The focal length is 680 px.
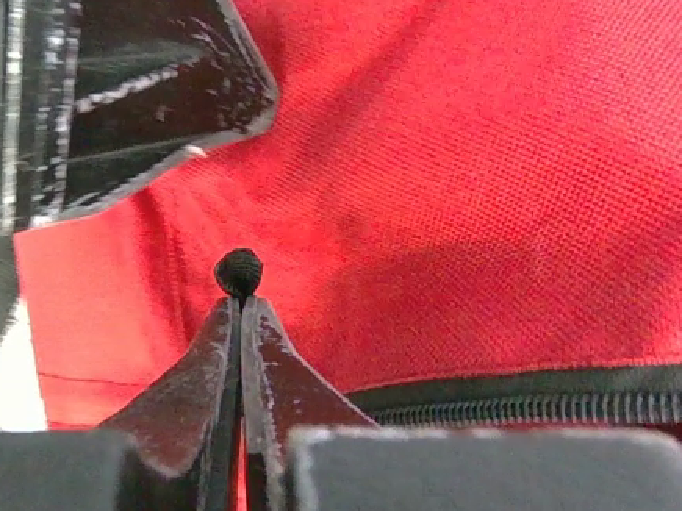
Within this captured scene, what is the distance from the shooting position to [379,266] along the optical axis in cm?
16.5

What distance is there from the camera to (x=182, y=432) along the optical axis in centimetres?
7.7

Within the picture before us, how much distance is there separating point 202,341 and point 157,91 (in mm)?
56

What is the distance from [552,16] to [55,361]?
188mm

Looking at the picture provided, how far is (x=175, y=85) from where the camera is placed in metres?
0.140

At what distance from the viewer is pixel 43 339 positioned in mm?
229

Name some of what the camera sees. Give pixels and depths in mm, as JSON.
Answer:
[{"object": "black zipper", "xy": [640, 399], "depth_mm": 130}]

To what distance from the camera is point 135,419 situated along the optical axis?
0.080 metres

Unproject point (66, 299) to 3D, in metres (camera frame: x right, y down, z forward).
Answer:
(-0.094, 0.015, 0.221)

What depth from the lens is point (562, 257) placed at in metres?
0.141

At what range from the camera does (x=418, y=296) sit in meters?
0.159

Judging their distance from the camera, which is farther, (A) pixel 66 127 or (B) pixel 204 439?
(A) pixel 66 127

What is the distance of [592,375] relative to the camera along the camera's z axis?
0.134 metres

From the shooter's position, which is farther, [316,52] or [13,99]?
[316,52]

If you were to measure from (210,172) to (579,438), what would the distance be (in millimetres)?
169

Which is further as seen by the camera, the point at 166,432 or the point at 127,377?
the point at 127,377

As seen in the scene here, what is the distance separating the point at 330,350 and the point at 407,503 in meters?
0.145

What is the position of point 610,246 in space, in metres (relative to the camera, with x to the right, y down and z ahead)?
(0.051, -0.002, 0.137)
